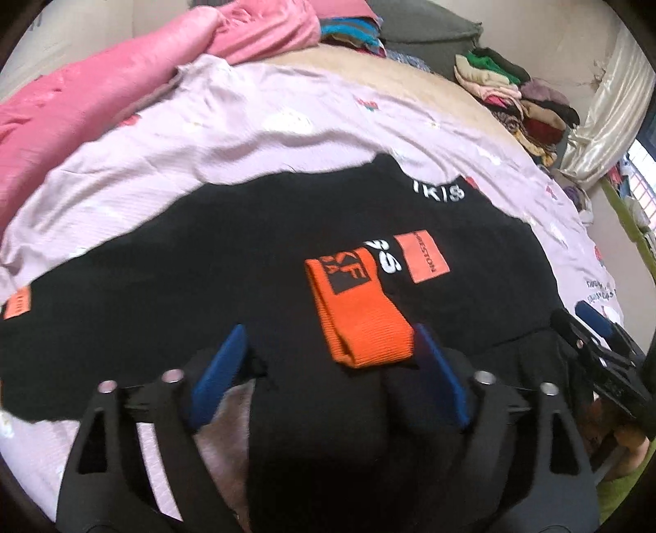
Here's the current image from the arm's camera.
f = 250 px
Prompt: At what distance from the camera does the spot at (357, 432) appear? A rough figure will do. Use a full sentence.
Response: The spot at (357, 432) lies at roughly 122 millimeters from the camera.

Prompt: is the spot at (274, 467) further away than 200 millimeters from cam
Response: no

Prompt: i need the depth for the spot at (395, 89)
A rough figure will do. Use a full sentence.
Response: The spot at (395, 89) lies at roughly 648 millimeters from the camera.

Prompt: Work out how far the spot at (436, 137) is from the camera's viewpoint. A rough figure will do. Use a full sentence.
Response: Looking through the camera, the spot at (436, 137) is about 416 millimeters away.

Prompt: Which is closer: the spot at (302, 220), the spot at (142, 139)? Use a full sentence.
Response: Checking the spot at (302, 220) against the spot at (142, 139), the one with less depth is the spot at (302, 220).

